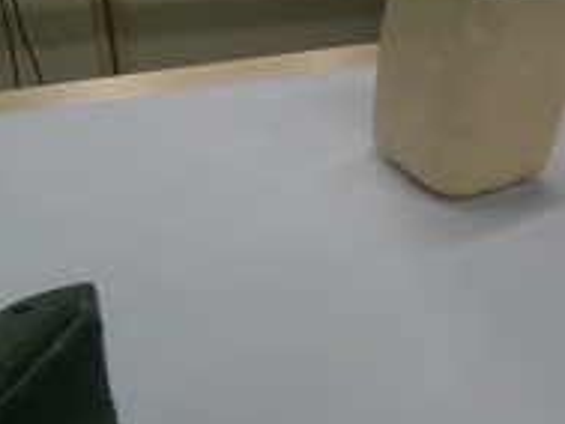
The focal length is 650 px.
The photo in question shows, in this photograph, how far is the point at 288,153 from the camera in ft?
1.225

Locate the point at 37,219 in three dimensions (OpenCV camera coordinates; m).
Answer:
(-0.112, 0.004, 0.311)

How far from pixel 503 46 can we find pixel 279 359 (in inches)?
6.63

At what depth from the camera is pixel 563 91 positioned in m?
0.319

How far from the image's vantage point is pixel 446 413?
8.40 inches

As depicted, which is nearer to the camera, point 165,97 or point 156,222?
point 156,222

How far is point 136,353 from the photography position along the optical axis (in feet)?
0.778

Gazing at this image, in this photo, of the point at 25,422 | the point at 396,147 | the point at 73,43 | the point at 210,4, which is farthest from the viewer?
the point at 210,4

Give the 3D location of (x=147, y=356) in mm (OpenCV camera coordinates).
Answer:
(-48, 53, 236)

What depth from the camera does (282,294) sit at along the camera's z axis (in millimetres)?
267

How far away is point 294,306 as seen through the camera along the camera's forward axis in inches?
10.27

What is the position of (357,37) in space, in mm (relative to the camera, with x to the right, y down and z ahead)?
(206, -469, 1786)

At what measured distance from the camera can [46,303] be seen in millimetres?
86

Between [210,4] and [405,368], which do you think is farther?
[210,4]

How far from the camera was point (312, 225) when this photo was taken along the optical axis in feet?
1.026

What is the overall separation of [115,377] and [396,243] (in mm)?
140

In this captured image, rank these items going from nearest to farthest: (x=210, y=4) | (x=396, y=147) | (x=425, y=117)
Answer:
(x=425, y=117), (x=396, y=147), (x=210, y=4)

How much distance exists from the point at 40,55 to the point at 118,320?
1.295m

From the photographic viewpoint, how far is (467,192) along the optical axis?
1.074 ft

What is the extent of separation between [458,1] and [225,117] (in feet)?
0.569

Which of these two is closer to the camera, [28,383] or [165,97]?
[28,383]

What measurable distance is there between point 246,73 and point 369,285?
308 millimetres

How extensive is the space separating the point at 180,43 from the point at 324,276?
1378mm
